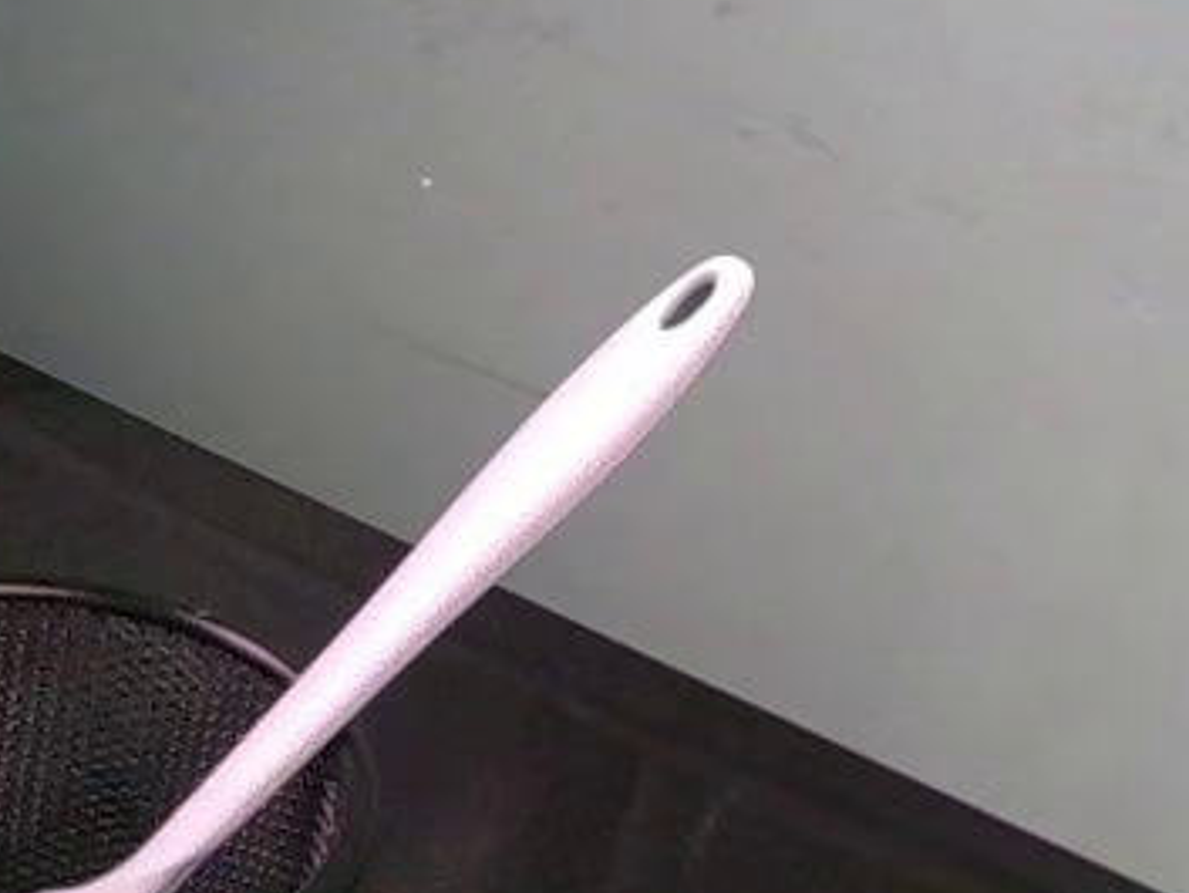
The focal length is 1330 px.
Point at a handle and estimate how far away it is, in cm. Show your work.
Location: (611, 402)
Edge pixels: (134, 881), (748, 267)
Size in pixels = √((748 - 134)² + (881 - 267)²) = 868 px
Physical size ≈ 12.9 cm
Depth = focal length × physical size / size in pixels = 1330 × 12.9 / 868 = 19.8 cm
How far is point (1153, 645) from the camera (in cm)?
70.8
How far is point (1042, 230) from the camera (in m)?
0.647
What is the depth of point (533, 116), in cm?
70.2
